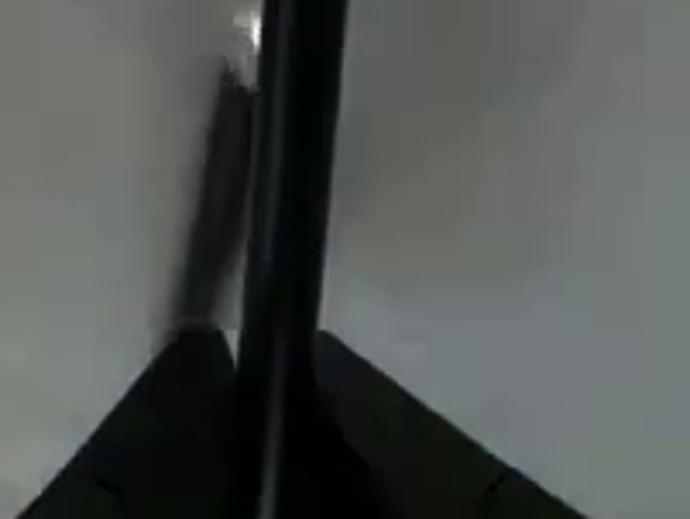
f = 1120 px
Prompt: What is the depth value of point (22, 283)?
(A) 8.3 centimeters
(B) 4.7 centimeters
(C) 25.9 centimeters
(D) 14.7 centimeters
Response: (D)

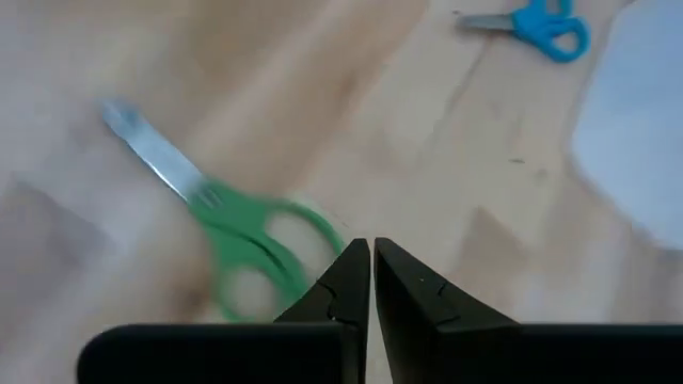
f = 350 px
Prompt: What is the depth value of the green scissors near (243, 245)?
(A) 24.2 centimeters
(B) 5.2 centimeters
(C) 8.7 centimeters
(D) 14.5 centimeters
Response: (D)

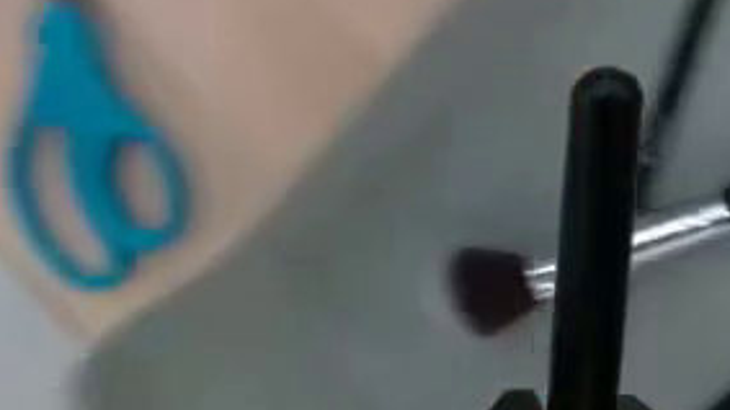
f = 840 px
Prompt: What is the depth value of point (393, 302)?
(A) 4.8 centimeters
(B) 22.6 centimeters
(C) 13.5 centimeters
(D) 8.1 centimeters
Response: (B)

